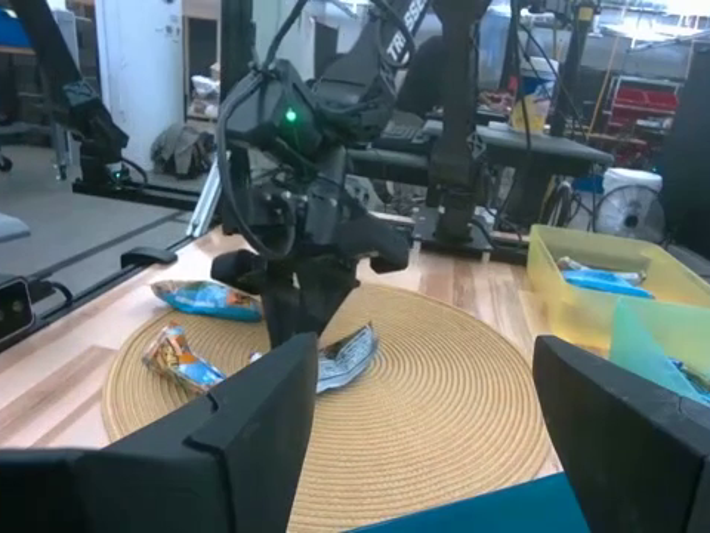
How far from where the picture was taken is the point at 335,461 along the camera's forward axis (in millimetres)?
324

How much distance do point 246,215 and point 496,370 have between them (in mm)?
266

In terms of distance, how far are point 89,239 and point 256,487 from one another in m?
2.83

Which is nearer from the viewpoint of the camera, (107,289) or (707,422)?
(707,422)

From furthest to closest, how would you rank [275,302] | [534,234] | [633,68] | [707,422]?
[633,68] > [534,234] > [275,302] > [707,422]

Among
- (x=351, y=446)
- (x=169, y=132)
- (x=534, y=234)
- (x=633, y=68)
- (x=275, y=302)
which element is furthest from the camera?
(x=169, y=132)

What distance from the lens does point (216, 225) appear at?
742 mm

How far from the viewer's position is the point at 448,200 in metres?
0.74

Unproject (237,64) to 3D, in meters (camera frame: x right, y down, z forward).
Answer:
(-0.167, -0.289, 0.696)

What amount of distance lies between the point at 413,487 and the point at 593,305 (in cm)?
29.3

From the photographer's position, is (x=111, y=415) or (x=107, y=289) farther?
(x=107, y=289)

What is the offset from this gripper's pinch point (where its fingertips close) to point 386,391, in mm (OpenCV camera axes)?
(10, 86, 293)

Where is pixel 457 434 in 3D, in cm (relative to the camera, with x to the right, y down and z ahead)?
(7.8, 12.7, 35.8)

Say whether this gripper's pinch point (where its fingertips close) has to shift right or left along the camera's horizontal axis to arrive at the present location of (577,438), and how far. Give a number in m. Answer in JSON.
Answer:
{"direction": "right", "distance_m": 0.024}

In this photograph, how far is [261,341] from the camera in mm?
455

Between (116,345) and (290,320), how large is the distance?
15.3 cm

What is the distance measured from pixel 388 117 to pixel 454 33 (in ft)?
0.75

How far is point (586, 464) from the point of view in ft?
0.27

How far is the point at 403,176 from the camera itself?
1.23 meters

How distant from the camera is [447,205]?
2.431 feet

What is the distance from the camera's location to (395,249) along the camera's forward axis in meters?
0.39

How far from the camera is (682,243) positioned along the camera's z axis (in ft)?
10.82

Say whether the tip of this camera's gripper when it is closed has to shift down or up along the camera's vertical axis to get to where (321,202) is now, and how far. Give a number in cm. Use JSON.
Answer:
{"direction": "up", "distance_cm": 7.3}

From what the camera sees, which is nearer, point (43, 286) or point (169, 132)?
point (43, 286)

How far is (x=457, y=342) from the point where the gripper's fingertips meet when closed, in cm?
39.3

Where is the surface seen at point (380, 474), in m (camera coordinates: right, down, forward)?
(0.017, 0.138, 0.316)

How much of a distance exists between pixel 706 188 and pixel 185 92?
3.92 m
